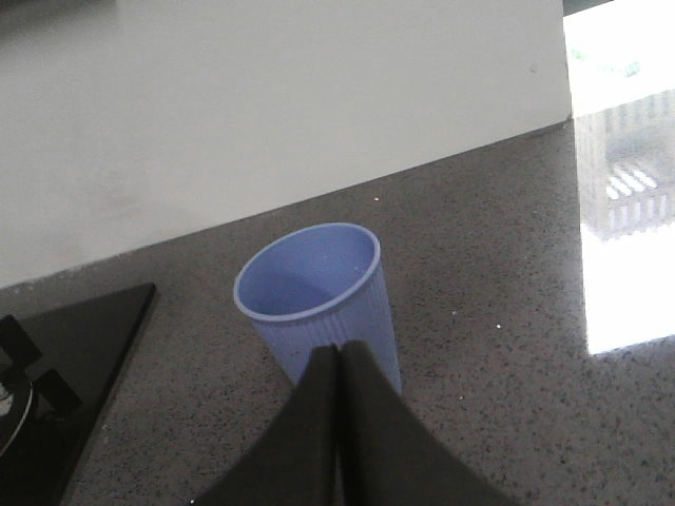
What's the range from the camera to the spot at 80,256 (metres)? 0.626
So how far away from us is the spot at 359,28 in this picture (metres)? 0.494
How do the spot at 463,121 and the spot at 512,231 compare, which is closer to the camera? spot at 512,231
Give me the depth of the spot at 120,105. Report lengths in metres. 0.531
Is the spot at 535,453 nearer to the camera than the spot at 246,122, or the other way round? spot at 535,453
